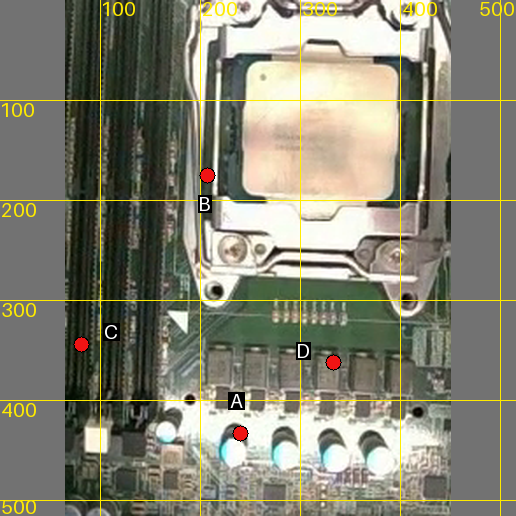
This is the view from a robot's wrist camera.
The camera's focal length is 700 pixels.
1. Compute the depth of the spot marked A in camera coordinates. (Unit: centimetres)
20.4
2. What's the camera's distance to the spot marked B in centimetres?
20.2
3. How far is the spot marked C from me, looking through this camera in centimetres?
20.1
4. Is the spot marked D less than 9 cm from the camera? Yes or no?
no
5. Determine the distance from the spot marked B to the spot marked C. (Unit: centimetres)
6.1
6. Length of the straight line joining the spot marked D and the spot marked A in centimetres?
3.4
